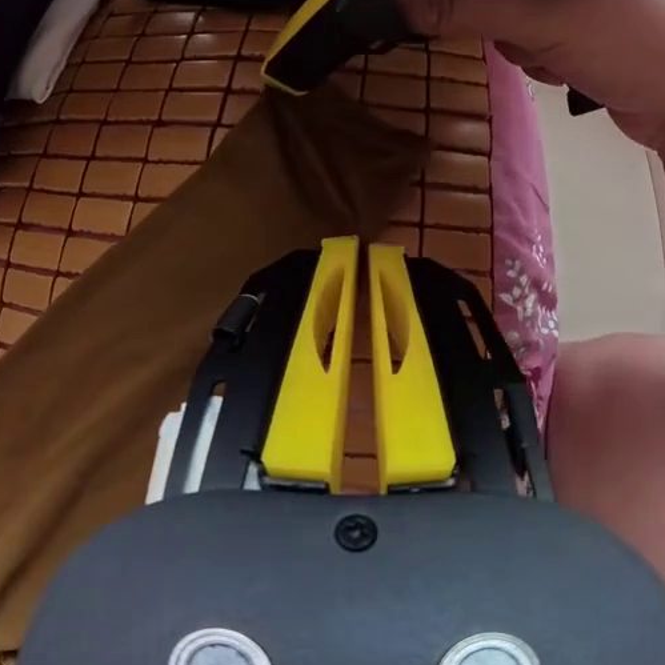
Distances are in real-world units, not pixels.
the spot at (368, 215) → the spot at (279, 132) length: 77mm
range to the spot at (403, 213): 206mm
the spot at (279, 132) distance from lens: 206mm
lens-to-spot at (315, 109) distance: 204mm
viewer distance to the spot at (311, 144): 206mm
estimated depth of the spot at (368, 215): 206mm
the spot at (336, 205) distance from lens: 206mm
